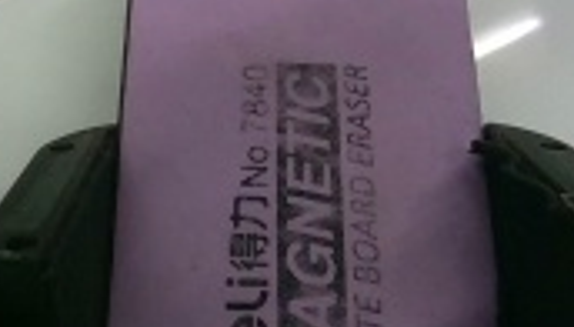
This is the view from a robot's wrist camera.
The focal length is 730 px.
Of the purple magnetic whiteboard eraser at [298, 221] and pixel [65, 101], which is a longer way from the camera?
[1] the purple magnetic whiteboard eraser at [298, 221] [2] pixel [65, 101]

[2]

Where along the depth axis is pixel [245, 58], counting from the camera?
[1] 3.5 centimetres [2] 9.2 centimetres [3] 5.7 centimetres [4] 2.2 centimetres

[2]

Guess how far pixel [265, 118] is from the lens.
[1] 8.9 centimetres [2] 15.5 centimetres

[1]

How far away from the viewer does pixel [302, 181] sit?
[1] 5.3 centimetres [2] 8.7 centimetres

[2]

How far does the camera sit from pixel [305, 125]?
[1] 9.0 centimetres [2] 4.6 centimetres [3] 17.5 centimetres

[1]

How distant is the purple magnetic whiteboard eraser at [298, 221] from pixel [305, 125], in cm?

1.3 centimetres

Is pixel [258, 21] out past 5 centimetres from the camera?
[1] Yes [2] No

[1]

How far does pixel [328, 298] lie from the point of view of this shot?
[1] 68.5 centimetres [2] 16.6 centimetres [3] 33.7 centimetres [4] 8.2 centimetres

[4]

